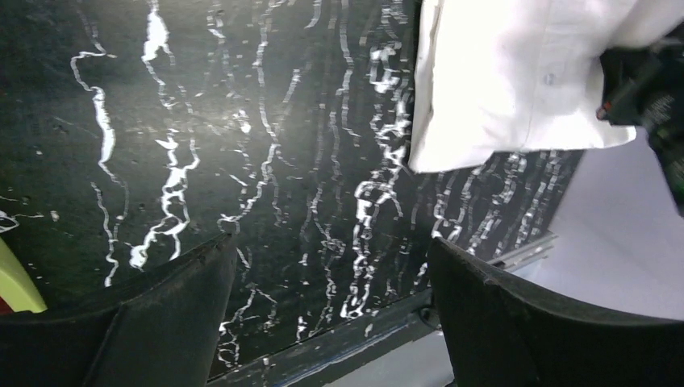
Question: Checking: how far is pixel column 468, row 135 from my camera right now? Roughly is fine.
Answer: Approx. 15 in

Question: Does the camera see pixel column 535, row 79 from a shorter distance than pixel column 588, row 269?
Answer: Yes

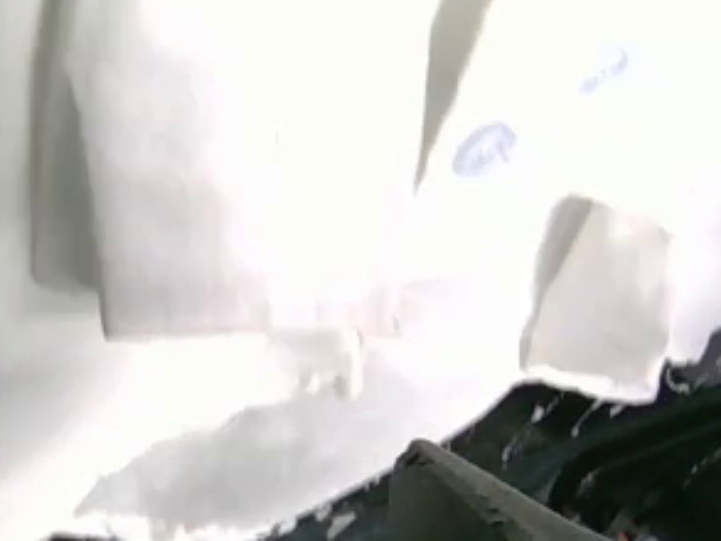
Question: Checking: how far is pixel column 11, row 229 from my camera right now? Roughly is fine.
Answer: Approx. 6 in

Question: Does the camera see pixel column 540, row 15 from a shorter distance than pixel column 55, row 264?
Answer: No

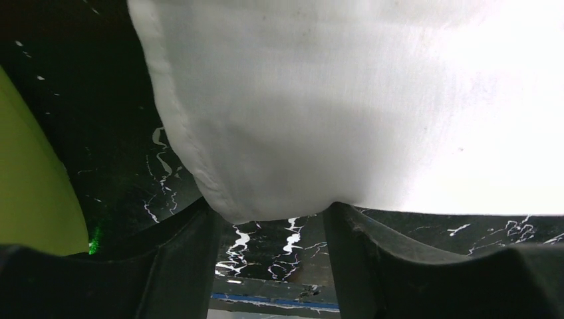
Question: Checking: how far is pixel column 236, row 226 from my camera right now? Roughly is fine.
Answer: Approx. 7 in

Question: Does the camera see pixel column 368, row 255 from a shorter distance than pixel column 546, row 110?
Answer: Yes

